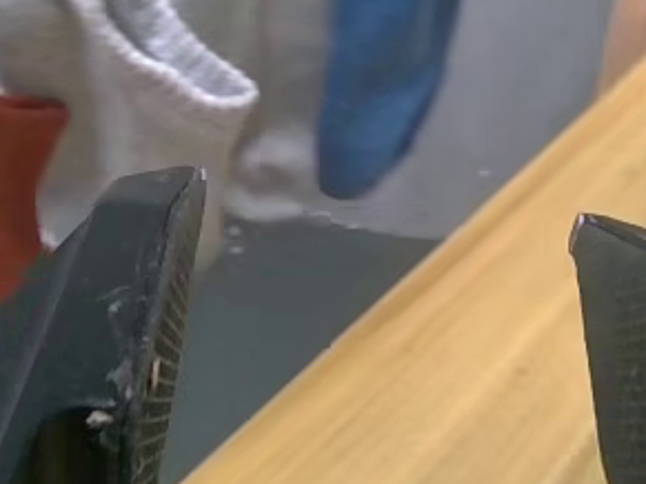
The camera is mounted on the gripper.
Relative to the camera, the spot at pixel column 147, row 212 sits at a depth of 8.2 cm.
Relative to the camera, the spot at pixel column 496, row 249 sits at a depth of 43.9 cm.
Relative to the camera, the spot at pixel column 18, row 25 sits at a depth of 24.0 cm.
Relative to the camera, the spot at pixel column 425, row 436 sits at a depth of 36.5 cm.
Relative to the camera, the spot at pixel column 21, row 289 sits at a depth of 7.4 cm.
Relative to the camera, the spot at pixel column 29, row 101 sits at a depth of 25.2 cm.
